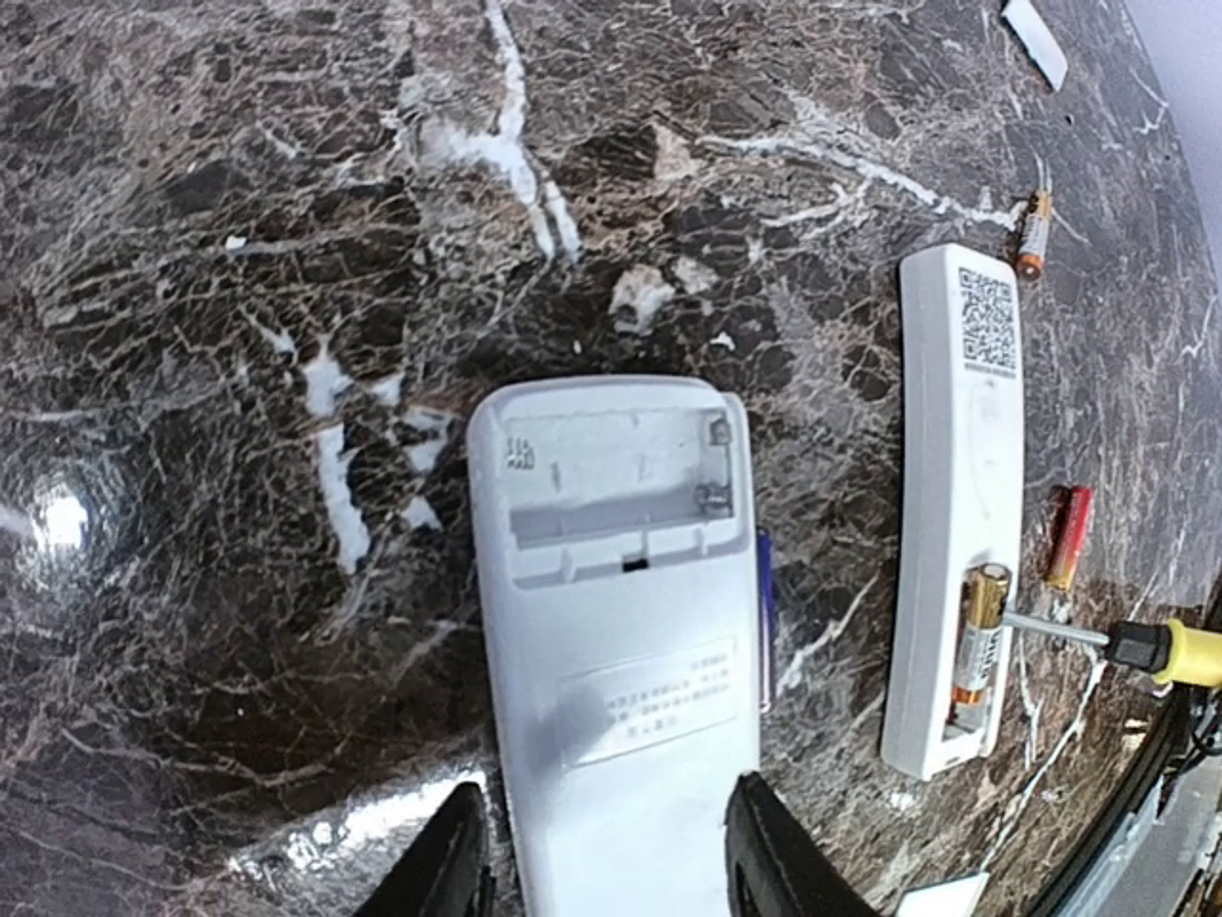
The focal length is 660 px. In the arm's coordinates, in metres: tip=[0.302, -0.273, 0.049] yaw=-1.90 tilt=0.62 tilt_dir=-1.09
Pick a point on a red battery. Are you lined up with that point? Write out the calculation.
Red battery: at (1072, 539)
Spot straight below the gripper: (565, 766)
Gap right in the picture ≈ 0.214 m
Gap up in the picture ≈ 0.023 m
Picture right, in the arm's axes = (cos(yaw), sin(yaw)) = (cos(-1.90), sin(-1.90)) = (-0.323, -0.946)
Picture up, in the arm's axes = (-sin(yaw), cos(yaw)) = (0.946, -0.323)
Move = gap right · picture right + gap up · picture up = 0.214 · (-0.323, -0.946) + 0.023 · (0.946, -0.323) = (-0.047, -0.210) m
Goal = tip + move = (0.302, -0.273) + (-0.047, -0.210) = (0.255, -0.483) m
Length of the move = √((-0.047)² + (-0.210)²) = 0.215 m
Lined up (within 0.02 m)? 0.215 ≥ 0.02, so no
